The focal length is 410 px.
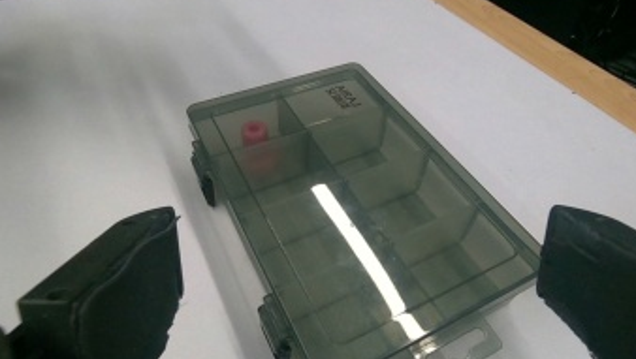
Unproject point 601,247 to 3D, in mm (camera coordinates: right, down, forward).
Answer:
(53, 13, 75)

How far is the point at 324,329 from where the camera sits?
0.571ft

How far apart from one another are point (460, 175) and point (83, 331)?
8.69 inches

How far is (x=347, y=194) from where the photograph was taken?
23.8cm

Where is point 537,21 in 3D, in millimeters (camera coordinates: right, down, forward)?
(709, -511, 1328)

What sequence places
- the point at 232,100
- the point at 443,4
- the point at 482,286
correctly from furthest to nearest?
the point at 443,4
the point at 232,100
the point at 482,286

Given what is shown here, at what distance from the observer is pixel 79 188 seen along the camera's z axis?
0.281m

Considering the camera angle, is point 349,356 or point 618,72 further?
point 618,72

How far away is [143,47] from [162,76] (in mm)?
54

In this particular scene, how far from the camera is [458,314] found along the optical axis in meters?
0.183

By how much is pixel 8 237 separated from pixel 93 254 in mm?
238

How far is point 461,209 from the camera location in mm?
228

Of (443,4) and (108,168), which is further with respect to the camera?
(443,4)

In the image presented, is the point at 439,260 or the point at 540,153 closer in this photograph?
the point at 439,260

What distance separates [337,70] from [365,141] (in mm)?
58

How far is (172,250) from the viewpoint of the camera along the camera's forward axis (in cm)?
8.6

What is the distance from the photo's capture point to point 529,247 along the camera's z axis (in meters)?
0.207

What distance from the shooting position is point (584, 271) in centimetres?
7.9

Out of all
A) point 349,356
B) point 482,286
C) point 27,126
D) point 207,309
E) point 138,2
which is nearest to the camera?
point 349,356

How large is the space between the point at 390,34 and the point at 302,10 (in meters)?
0.105

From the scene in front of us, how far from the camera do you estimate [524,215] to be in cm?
28.0

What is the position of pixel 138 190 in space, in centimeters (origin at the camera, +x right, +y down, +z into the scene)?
(-12.4, 0.8, 28.3)

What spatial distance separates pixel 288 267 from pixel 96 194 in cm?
16.4
